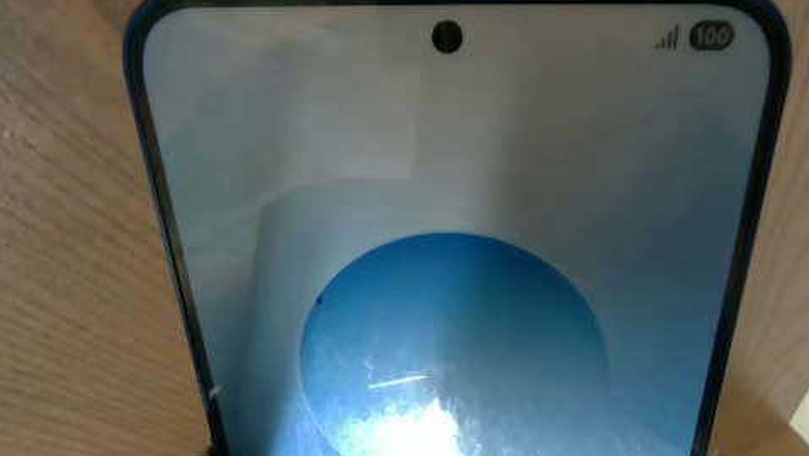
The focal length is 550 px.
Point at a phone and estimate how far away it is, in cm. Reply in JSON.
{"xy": [458, 165], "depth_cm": 6.7}
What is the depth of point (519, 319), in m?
0.075
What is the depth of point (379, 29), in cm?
6.2
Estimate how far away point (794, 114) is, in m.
0.231
